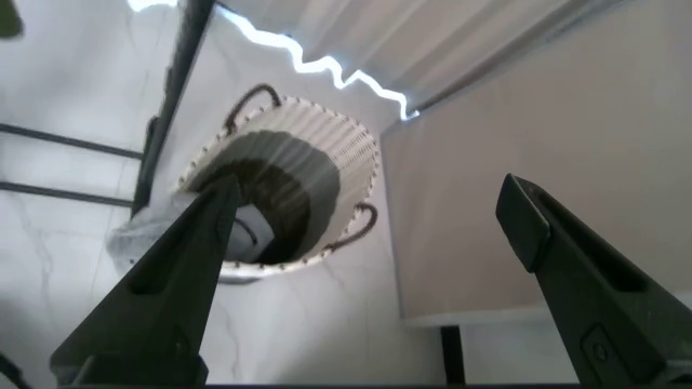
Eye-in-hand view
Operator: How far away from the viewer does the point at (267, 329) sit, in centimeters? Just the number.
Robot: 102.7
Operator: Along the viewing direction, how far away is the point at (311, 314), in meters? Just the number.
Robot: 1.116
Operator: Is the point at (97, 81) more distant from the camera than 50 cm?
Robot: Yes
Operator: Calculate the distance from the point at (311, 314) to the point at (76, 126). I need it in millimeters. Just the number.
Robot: 849
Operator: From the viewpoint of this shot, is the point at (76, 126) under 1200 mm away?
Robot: Yes
